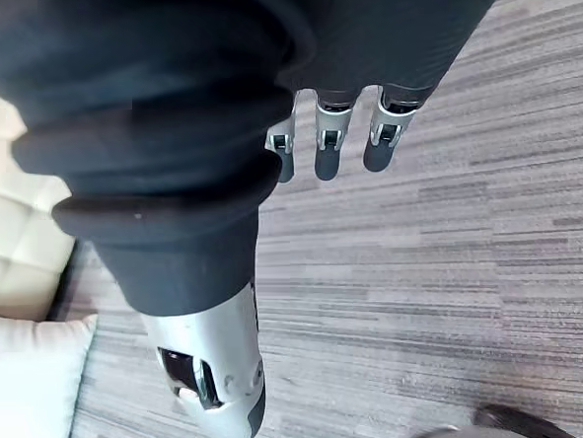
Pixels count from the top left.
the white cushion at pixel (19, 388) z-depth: 76.5 centimeters.
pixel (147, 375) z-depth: 77.1 centimeters.
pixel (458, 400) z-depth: 46.4 centimeters.
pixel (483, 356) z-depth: 46.7 centimeters.
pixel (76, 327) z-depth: 94.2 centimeters.
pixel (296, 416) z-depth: 56.2 centimeters.
